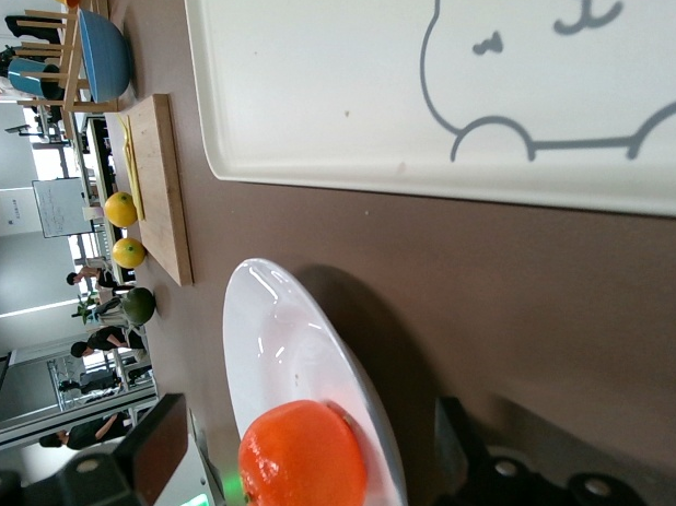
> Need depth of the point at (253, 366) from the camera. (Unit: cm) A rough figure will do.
31 centimeters
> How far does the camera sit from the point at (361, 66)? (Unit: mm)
176 millimeters
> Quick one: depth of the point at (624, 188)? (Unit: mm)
97 millimeters
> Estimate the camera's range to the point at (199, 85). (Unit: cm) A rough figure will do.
34 centimeters
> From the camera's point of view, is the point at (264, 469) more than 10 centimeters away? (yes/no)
yes
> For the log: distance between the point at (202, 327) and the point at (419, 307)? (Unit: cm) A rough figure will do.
43 centimeters
